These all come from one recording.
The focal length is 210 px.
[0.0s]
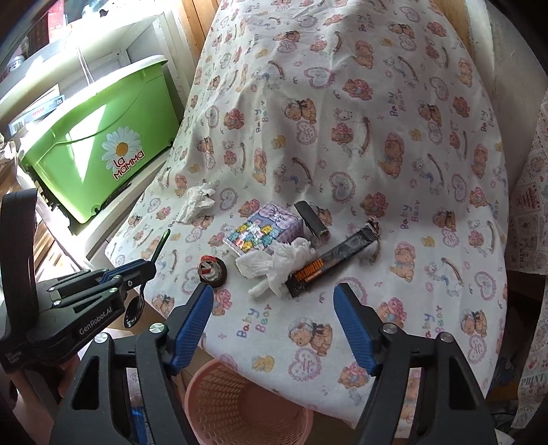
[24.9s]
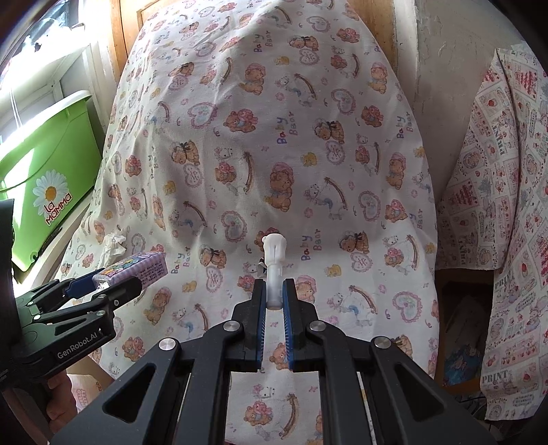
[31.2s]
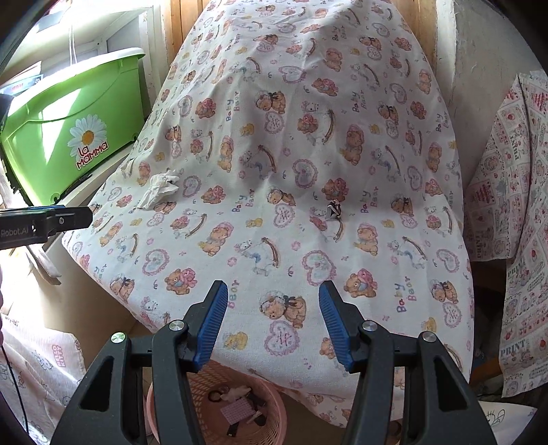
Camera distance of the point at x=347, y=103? 0.210 m.
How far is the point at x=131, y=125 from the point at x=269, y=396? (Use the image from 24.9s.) 0.370 m.
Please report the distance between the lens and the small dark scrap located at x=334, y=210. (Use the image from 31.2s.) 0.231 m.
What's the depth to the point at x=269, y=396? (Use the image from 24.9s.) 0.131 m.
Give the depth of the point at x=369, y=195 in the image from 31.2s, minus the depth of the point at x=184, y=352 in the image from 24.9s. 0.184 m.
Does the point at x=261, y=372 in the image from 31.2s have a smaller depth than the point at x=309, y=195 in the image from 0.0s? Yep.
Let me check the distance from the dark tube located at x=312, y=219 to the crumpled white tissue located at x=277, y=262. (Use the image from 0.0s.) 0.063 m.
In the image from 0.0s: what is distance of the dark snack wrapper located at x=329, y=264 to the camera 0.190 m.
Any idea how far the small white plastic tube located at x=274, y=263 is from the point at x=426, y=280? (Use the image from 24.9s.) 0.175 m.
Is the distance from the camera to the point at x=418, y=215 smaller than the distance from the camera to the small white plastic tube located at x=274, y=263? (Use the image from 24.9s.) Nope.
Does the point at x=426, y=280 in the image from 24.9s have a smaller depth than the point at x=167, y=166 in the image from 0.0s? Yep.
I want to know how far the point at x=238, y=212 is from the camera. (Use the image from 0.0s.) 0.287 m.
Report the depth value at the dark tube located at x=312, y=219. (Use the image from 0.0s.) 0.213 m.
